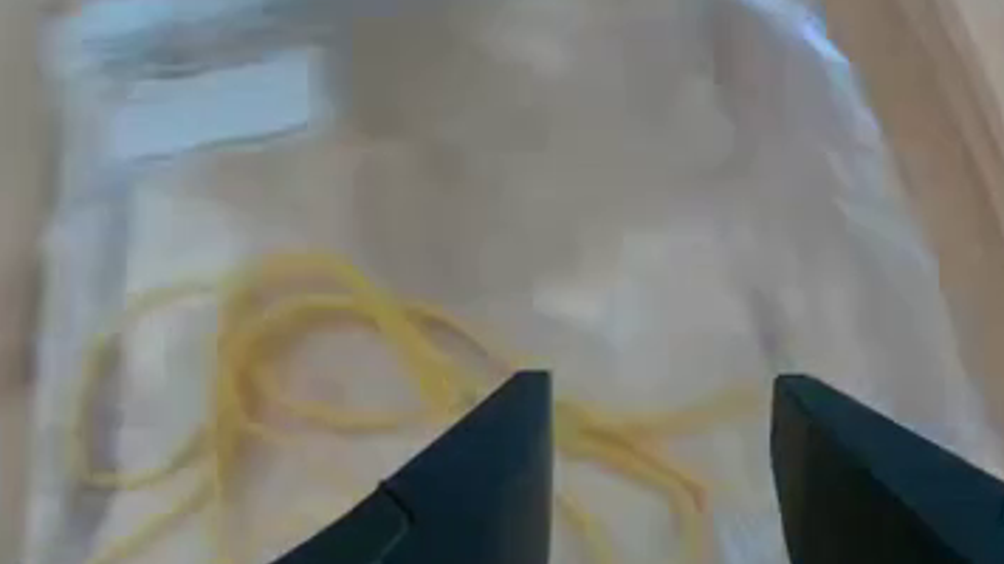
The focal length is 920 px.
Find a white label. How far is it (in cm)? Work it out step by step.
Pixel: (243, 102)
Edge pixels: (107, 132), (316, 85)
Size in pixels = sqrt((316 - 107)**2 + (132 - 85)**2) = 214 px
Physical size ~ 4.4 cm
Distance from the camera = focal length * physical size / size in pixels = 920 * 4.4 / 214 = 18.9 cm
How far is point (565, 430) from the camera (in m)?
0.157
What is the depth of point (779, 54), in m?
0.186
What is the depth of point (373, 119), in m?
0.185
